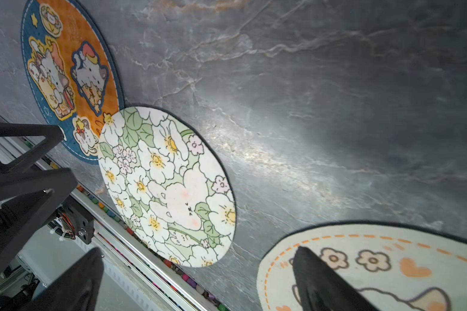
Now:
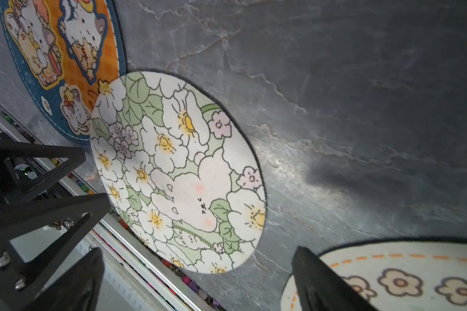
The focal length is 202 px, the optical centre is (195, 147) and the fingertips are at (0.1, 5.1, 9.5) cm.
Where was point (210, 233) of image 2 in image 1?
[197, 231]
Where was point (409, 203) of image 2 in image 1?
[328, 197]
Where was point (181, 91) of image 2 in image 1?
[165, 121]
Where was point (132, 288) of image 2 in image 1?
[139, 288]
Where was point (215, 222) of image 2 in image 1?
[200, 221]
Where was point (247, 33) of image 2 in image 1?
[206, 80]
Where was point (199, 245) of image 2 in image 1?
[190, 242]
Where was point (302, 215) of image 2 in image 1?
[261, 211]
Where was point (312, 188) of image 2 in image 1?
[264, 189]
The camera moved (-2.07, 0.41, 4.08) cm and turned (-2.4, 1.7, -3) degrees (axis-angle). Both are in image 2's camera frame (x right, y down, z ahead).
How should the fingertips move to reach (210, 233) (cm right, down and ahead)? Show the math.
Match in image 1: (197, 231)
Lens distortion: small
Corrected for the turn = (197, 231) rotated by (2.4, -1.7, 3) degrees = (187, 221)
Disparity in x = 187 - 210 = -23 px
Pixels from centre = 187 - 195 = -8 px
Depth = (focal length * move right - pixels from centre * move ahead) / disparity = (202 * (-2.07) - (-8) * 4.08) / (-23) = (-418.14 - (-32.64)) / (-23) = -385.5 / (-23) = 16.8 cm
Right of the camera ≈ 1.3 cm
Down from the camera ≈ 6.6 cm
From the fingertips = (right, down, depth) - fingertips = (1.3, 6.6, 16.8) - (0.1, 5.1, 9.5) = (1.2, 1.5, 7.3) cm
Between the fingers? no
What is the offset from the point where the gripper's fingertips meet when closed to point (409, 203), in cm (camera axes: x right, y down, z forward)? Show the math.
Match in image 1: (328, 197)
Lens distortion: small
Corrected for the turn = (328, 197) rotated by (2.4, -1.7, 3) degrees = (316, 194)
Disparity in x = 316 - 409 = -93 px
Pixels from centre = 316 - 195 = 121 px
Depth = (focal length * move right - pixels from centre * move ahead) / disparity = (202 * (-2.07) - 121 * 4.08) / (-93) = (-418.14 - 493.68) / (-93) = -911.82 / (-93) = 9.8 cm
Right of the camera = (x - centre x) * depth / focal length = (409 - 195) * 9.8 / 202 = 10.4 cm
Down from the camera = (y - centre y) * depth / focal length = (203 - 147) * 9.8 / 202 = 2.7 cm
From the fingertips = (right, down, depth) - fingertips = (10.4, 2.7, 9.8) - (0.1, 5.1, 9.5) = (10.3, -2.4, 0.3) cm
Between the fingers? no
